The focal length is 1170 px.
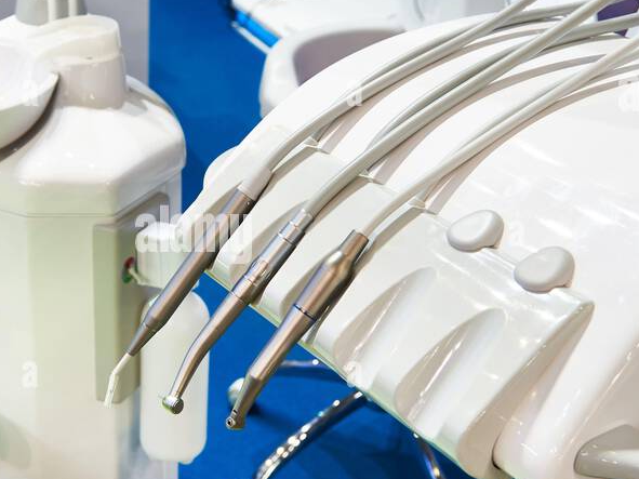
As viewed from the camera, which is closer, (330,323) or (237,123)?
(330,323)

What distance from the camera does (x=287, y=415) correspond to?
99.9 inches

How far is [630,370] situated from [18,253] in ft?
2.91

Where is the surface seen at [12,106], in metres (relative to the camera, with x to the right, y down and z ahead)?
(-0.36, -0.16, 1.34)

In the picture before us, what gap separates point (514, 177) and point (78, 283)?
76 centimetres

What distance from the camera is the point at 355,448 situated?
244 centimetres

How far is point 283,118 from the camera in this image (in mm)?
964

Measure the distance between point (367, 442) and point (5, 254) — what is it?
47.8 inches

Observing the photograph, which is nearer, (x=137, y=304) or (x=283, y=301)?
(x=283, y=301)

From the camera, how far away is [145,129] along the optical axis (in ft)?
4.84

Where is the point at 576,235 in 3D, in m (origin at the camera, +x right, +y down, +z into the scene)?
(0.16, 0.00, 0.78)

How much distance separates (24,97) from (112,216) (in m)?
0.18

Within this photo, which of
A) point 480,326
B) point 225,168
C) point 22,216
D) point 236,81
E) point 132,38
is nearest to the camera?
point 480,326

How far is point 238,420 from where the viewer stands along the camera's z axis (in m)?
0.83

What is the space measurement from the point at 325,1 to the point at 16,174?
3.87 meters

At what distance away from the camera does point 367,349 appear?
80 centimetres

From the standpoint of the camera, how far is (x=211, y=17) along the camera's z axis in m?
5.10

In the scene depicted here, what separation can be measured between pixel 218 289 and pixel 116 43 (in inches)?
52.8

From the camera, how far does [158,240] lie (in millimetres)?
1378

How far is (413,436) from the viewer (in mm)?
2502

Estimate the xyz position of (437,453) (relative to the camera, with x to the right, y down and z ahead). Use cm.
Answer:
(23, 42, 231)

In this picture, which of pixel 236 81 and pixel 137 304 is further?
pixel 236 81

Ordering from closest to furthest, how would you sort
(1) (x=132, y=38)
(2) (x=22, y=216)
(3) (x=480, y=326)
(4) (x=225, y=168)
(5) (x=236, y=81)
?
(3) (x=480, y=326)
(4) (x=225, y=168)
(2) (x=22, y=216)
(1) (x=132, y=38)
(5) (x=236, y=81)
